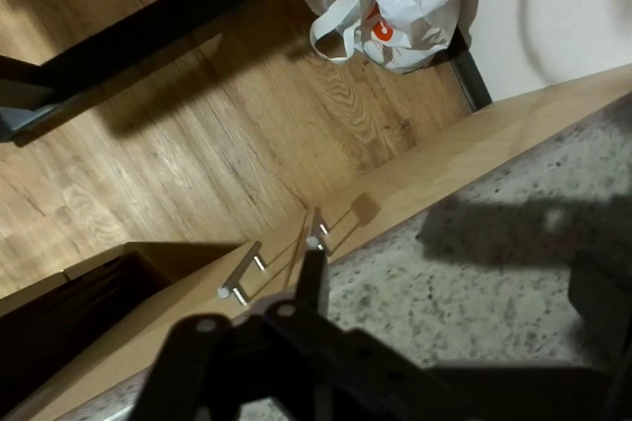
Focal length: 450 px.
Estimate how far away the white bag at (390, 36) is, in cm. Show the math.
Actual span ≈ 25.6 cm
Edge pixels: (310, 36), (452, 36)
Span in pixels = 452 − 310 = 142 px
Distance from the camera = focal length × actual span ÷ span in pixels = 450 × 25.6 ÷ 142 = 81.1 cm
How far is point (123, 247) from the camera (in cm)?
103.9
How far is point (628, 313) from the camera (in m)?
0.128
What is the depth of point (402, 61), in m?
0.957
